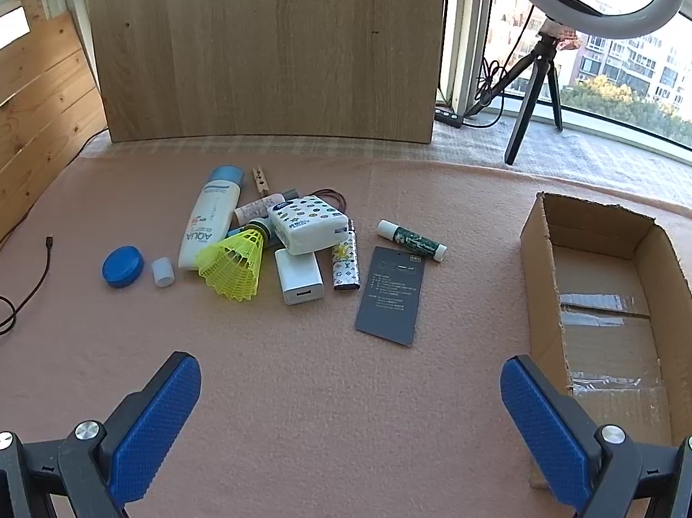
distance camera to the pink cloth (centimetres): 22
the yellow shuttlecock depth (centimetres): 29
